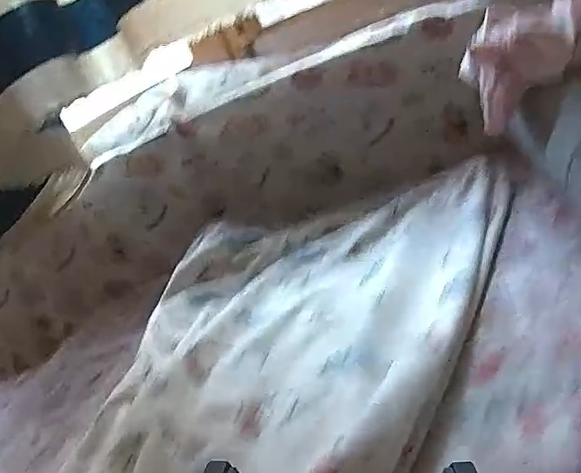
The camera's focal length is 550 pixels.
How far into the scene is the point at (x=222, y=313), counting from the camera in cm? No need to be exact. 35
the point at (x=57, y=138) further from lens than the point at (x=235, y=397) Yes
Work out whether the point at (x=362, y=48) or the point at (x=451, y=224) is the more distant one. point at (x=362, y=48)
Find the real distance, not the image one, between the point at (x=362, y=48) and the point at (x=451, y=224). [cm] No need to be exact. 22
What is the true 3D distance from the point at (x=235, y=397) to the point at (x=406, y=82) in cm? No need to be exact. 35
Judging from the image, how far is the point at (x=57, y=138) from the point at (x=222, y=313) in cm? No need to be exact. 27
